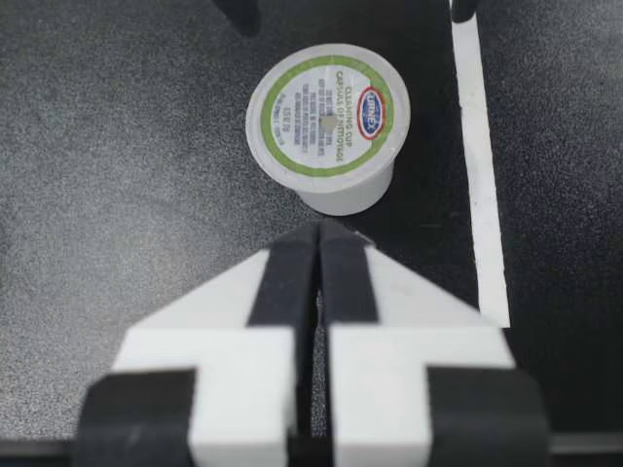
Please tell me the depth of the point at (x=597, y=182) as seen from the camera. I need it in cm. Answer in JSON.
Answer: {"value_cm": 20.9}
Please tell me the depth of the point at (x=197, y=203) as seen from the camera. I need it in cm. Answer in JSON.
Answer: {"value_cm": 23.3}
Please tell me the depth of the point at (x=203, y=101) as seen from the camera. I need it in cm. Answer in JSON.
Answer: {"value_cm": 24.6}
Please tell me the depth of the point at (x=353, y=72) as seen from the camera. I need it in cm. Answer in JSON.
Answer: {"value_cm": 18.8}
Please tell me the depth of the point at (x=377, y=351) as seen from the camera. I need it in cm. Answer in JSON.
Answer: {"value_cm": 6.7}
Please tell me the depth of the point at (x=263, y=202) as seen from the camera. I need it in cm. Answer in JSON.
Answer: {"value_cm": 22.8}
